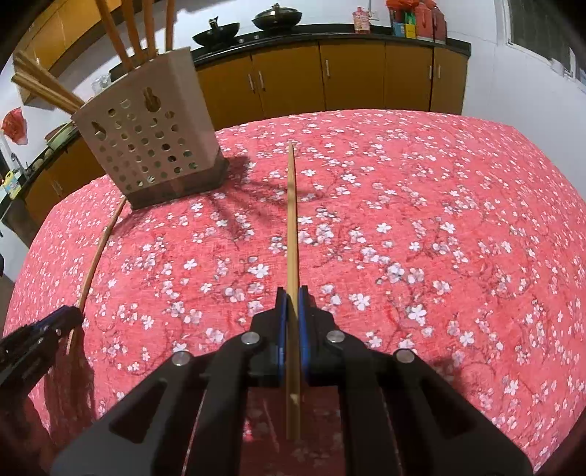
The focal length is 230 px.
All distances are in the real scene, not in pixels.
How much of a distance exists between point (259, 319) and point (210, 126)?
196mm

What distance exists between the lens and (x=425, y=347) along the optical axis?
98mm

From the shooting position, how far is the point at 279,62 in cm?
95.0

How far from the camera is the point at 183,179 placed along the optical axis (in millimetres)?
204

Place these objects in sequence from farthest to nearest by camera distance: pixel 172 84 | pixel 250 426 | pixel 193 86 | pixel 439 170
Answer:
pixel 439 170
pixel 193 86
pixel 172 84
pixel 250 426

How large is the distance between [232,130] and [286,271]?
259 millimetres

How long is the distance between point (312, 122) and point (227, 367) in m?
0.31

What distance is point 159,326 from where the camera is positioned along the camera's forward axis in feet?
0.42

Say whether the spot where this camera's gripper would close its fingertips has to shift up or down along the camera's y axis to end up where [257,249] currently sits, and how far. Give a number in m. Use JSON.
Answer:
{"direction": "up", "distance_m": 0.029}

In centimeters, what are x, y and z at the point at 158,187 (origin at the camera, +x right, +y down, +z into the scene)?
(-14.2, -5.5, 20.6)

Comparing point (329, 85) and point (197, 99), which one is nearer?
point (197, 99)

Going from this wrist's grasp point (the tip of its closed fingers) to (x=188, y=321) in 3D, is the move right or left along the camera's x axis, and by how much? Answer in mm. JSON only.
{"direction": "left", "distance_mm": 68}

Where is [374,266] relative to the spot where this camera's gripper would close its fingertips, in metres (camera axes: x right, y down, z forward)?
(0.052, -0.019, 0.008)

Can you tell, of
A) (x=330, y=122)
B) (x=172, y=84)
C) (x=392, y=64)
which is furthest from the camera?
(x=392, y=64)

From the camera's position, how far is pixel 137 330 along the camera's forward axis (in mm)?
126

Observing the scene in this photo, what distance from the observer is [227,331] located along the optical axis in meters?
0.12

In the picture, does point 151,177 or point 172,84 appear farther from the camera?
point 151,177

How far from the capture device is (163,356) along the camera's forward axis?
11.4 centimetres

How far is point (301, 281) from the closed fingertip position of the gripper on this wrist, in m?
0.01

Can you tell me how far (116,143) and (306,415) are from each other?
0.26m

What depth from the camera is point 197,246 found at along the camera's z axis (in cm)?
16.8

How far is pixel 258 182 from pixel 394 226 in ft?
0.43

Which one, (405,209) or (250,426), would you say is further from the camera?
(405,209)

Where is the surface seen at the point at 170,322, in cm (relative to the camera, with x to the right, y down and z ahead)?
(-8.2, 5.7, 12.9)

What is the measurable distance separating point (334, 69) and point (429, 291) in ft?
4.43

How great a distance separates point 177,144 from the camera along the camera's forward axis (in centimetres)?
17.3

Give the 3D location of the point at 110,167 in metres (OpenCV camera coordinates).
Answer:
(-0.195, -0.077, 0.174)
